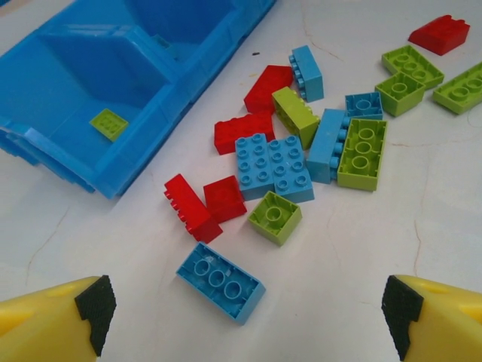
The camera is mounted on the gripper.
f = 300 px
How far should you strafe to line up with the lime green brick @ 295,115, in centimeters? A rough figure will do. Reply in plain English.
Lining my fingers up with the lime green brick @ 295,115 takes a sideways move of 5 cm to the right.
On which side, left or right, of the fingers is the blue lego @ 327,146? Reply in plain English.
Relative to my fingers, the blue lego @ 327,146 is on my right.
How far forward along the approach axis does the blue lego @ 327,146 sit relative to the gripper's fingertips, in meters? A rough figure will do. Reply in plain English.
Only counting the approach direction, the blue lego @ 327,146 is forward of the fingertip plane by 0.17 m.
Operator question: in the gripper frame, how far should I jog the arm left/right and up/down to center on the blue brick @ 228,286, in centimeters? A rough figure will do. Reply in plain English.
In the end effector's frame, pointing the fingers straight at the blue brick @ 228,286 calls for a shift of 1 cm to the left and 9 cm down.
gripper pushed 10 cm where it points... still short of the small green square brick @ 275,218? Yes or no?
yes
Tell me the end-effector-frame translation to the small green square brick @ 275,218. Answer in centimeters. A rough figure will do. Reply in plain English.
The hand-frame displacement from the fingertips to the small green square brick @ 275,218 is 3 cm to the right, 7 cm down and 14 cm forward.
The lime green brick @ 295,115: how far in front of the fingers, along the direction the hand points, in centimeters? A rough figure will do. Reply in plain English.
The forward distance from the fingertips along the gripper's pointing direction to the lime green brick @ 295,115 is 22 cm.
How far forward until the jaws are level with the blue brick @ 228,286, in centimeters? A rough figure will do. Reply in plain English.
The approach-axis offset between the TCP and the blue brick @ 228,286 is 9 cm.
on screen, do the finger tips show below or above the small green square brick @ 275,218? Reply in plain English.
The finger tips appear below the small green square brick @ 275,218 in the 2D image.
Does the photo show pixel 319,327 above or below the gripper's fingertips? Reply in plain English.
Pixel 319,327 appears below the gripper's fingertips in the photo.
